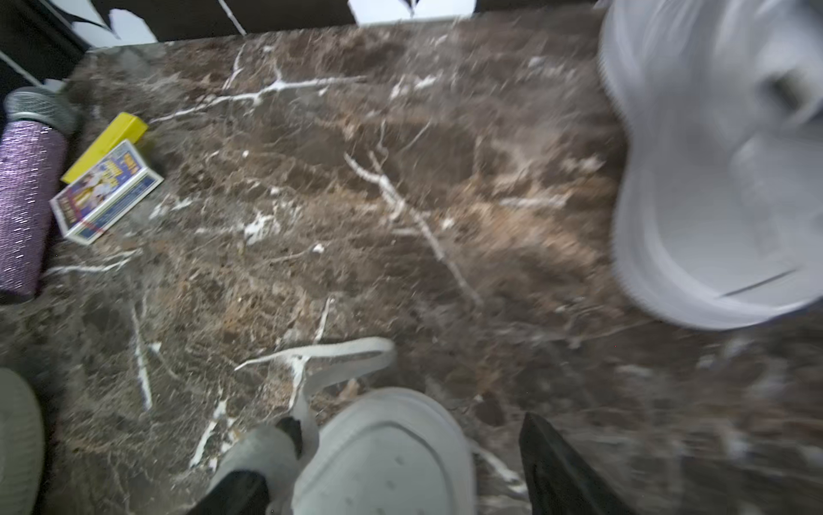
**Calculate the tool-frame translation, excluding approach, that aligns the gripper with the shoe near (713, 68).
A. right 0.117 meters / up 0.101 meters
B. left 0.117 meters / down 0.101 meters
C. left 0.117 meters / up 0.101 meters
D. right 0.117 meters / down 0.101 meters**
A

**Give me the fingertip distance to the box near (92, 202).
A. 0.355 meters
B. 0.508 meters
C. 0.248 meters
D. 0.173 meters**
A

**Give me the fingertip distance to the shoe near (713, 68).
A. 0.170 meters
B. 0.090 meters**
A

